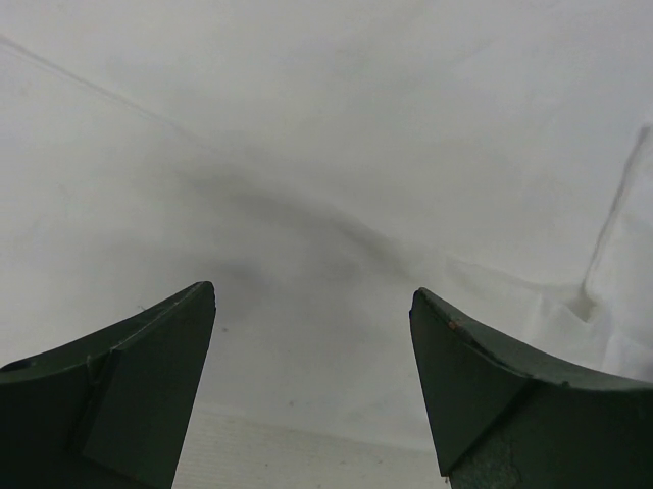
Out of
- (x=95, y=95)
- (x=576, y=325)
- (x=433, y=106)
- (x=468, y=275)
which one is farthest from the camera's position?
(x=576, y=325)

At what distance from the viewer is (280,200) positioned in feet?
0.642

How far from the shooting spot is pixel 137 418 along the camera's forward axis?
3.57 inches

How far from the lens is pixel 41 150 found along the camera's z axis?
0.169 m

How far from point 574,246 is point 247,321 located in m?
0.198

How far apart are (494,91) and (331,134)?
91mm

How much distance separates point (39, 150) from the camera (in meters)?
0.169

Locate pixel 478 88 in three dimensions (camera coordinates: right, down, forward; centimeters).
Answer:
(8.0, -8.3, 20.6)

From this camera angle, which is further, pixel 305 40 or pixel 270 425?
pixel 270 425

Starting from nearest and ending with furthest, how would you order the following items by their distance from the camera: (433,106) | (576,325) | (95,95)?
1. (95,95)
2. (433,106)
3. (576,325)

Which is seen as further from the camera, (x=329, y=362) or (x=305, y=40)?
(x=329, y=362)

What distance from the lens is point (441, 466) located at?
109 millimetres

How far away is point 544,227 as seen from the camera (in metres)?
0.232

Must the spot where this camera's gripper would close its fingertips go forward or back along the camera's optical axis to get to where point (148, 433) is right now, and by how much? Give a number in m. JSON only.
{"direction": "back", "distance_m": 0.053}

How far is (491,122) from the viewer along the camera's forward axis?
212 millimetres

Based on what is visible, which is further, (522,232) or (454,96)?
(522,232)

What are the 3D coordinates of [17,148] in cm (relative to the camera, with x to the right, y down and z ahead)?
(-12.9, -4.3, 16.7)

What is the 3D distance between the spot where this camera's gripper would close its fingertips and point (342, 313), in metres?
0.069

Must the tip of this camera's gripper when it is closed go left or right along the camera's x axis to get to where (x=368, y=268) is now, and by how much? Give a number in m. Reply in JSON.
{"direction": "right", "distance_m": 0.029}

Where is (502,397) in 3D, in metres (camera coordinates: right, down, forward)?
(0.032, 0.026, 0.071)

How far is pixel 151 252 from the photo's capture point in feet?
0.615

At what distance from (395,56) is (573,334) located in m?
0.202

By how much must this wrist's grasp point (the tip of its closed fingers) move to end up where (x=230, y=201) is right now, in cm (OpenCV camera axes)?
(-4.0, -4.0, 4.1)

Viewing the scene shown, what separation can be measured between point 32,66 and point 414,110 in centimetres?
17.0

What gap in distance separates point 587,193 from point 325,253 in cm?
16.1

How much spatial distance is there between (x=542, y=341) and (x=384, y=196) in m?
0.141

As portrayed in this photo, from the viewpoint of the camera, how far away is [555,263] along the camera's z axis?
239 millimetres
